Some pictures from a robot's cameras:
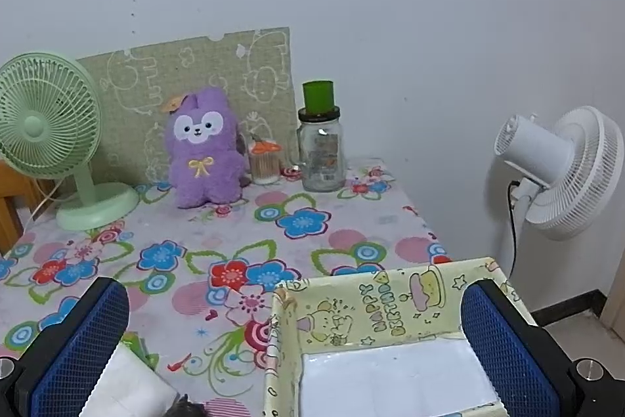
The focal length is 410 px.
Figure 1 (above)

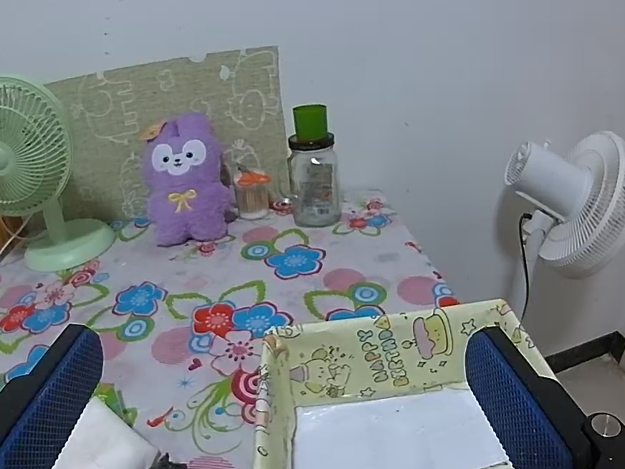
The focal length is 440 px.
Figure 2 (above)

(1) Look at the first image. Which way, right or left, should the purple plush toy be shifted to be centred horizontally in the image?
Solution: right
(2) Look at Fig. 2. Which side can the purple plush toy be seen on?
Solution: left
